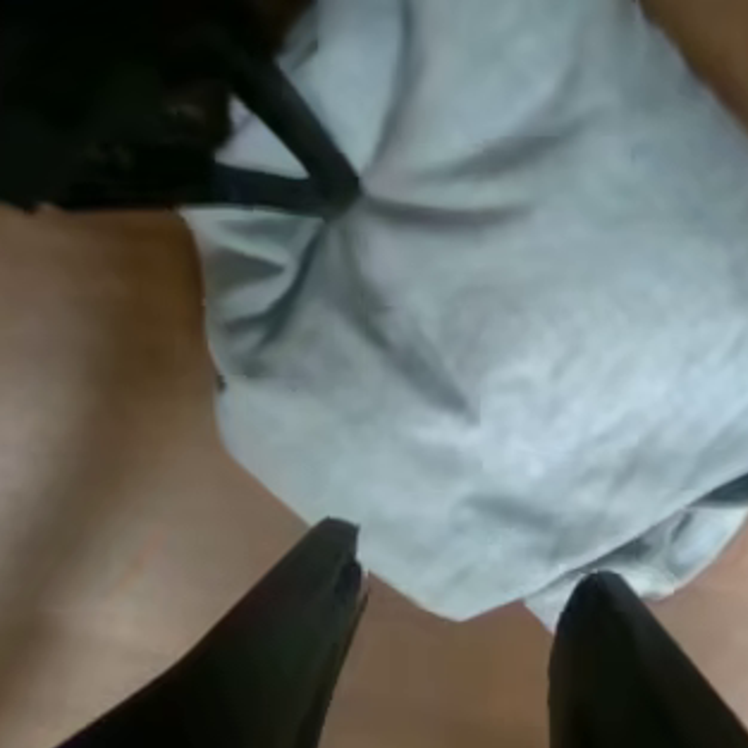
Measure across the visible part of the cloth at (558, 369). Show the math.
Physical span ≈ 20.7 cm
Edge pixels: (285, 58), (717, 550)
Apparent span = √((717 − 285)² + (550 − 58)²) = 655 px
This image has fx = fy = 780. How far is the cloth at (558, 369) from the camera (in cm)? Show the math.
Distance = focal length × physical span / apparent span = 780 × 20.7 / 655 = 24.7 cm
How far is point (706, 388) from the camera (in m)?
0.234
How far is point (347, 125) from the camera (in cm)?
23.1
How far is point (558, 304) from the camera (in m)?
0.232
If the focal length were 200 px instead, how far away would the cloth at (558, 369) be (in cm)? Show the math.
Distance = focal length × physical span / apparent span = 200 × 20.7 / 655 = 6.3 cm
